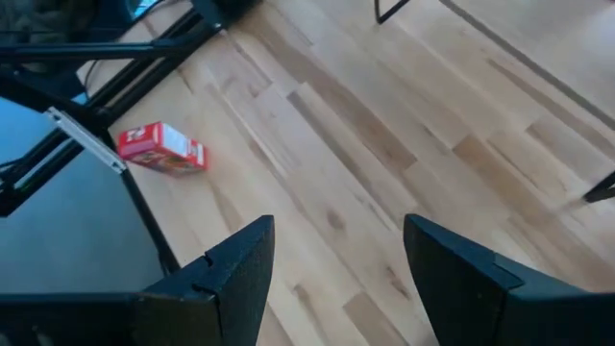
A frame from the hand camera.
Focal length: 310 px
Question: The fallen red box near (161,149) — depth in centimeters? Leave out the unit.
Answer: 44.9

Question: Is the point at (429,182) nearer to the camera than the point at (297,83), or the other way round?
Answer: point at (429,182)

Question: What depth does the camera see the point at (483,16) at in centimeters? Leave out the unit.
Answer: 48.7

Question: What's the distance between the fallen red box near (161,149) and the point at (281,316) in centimeters? Leave out the unit.
Answer: 30.0

Question: So how far away from us is the point at (205,155) in this picture in centimeters? Leave out the unit.
Answer: 54.9

Question: What depth would a depth sensor at the camera report for the point at (281,316) in centimeters? Leave out the unit.
Answer: 45.8

Question: Report the depth value at the point at (509,111). Measure in centimeters. Leave out the unit.
Answer: 44.4

Question: Give the depth of the point at (272,301) relative to the camera. Measure in centimeters. Leave out the unit.
Answer: 46.6

